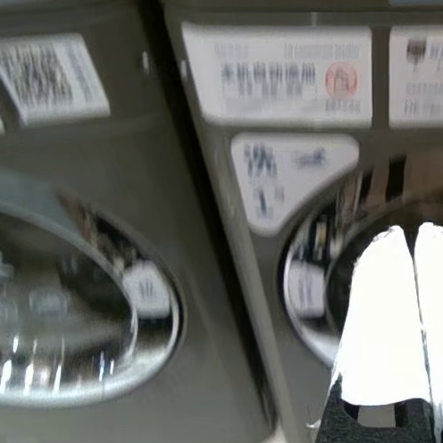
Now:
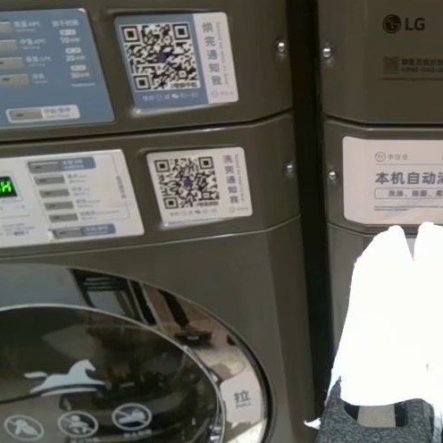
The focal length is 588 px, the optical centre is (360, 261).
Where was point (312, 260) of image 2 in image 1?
[194, 156]
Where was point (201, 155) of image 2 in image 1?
[41, 44]
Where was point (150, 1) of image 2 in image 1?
out of view
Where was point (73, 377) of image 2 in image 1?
out of view
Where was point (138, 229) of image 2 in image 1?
out of view
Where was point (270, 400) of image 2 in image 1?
[177, 292]
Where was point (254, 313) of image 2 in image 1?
[139, 208]
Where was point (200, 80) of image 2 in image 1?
out of view
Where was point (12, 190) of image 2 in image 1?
out of view
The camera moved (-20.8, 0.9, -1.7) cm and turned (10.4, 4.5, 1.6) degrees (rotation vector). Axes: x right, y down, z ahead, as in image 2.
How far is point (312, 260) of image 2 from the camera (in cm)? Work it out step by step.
Same point in image 1: (194, 156)
Lens distortion: small
Without the rotation = (194, 156) rotated by (-10.4, -4.5, -1.6) degrees = (144, 268)
Parallax in x = 144 - 312 = -168 px
Pixels from centre = 144 - 360 = -216 px
Depth = (focal length * move right - pixels from centre * move ahead) / parallax = (588 * (-20.8) - (-216) * (-1.7)) / (-168) = (-12230.4 - 367.2) / (-168) = -12597.6 / (-168) = 75.0 cm
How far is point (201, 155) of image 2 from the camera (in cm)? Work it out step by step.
Same point in image 1: (41, 44)
Lens distortion: small
Without the rotation = (41, 44) rotated by (-10.4, -4.5, -1.6) degrees = (-9, 161)
Parallax in x = -9 - 201 = -210 px
Pixels from centre = -9 - 360 = -369 px
Depth = (focal length * move right - pixels from centre * move ahead) / parallax = (588 * (-20.8) - (-369) * (-1.7)) / (-210) = (-12230.4 - 627.3) / (-210) = -12857.7 / (-210) = 61.2 cm
